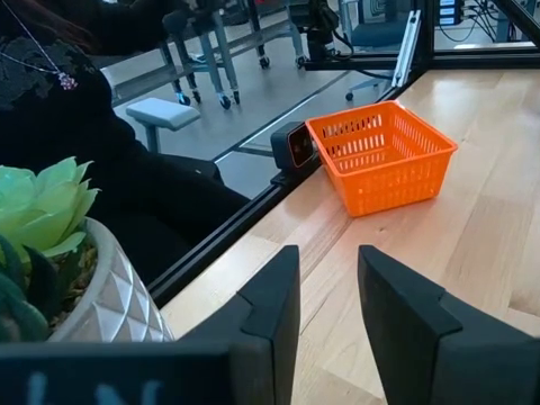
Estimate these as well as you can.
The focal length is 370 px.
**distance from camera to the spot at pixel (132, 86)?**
306.2 cm

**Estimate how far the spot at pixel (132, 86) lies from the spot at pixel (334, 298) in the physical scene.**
319.5 cm

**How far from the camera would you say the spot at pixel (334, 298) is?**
27.3 cm

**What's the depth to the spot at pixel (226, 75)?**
349.7 cm

